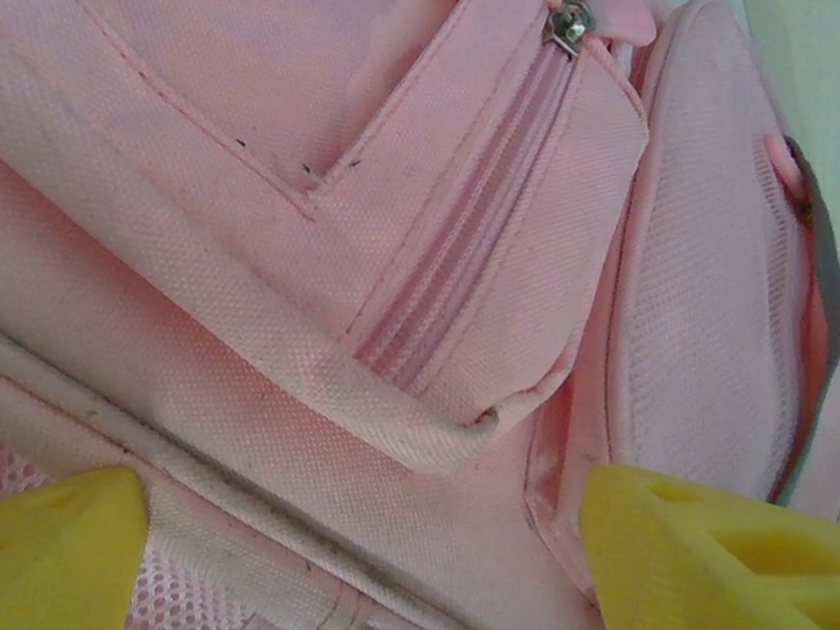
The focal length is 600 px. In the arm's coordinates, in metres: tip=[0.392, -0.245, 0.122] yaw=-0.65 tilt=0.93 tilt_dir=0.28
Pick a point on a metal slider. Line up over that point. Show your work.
Metal slider: pixel (569, 25)
Where the gripper would land: (318, 486)
Offset right in the picture ≈ 0.054 m
Offset up in the picture ≈ 0.100 m
Picture right, in the arm's axes = (cos(yaw), sin(yaw)) = (cos(-0.65), sin(-0.65)) = (0.796, -0.605)
Picture up, in the arm's axes = (-sin(yaw), cos(yaw)) = (0.605, 0.796)
Move = offset right * picture right + offset up * picture up = 0.054 * (0.796, -0.605) + 0.100 * (0.605, 0.796) = (0.103, 0.047) m
Goal = tip + move = (0.392, -0.245) + (0.103, 0.047) = (0.495, -0.198) m
Length of the move = sqrt(0.103^2 + 0.047^2) = 0.113 m
Lined up to begin with (within 0.02 m)? 0.113 >= 0.02, so no
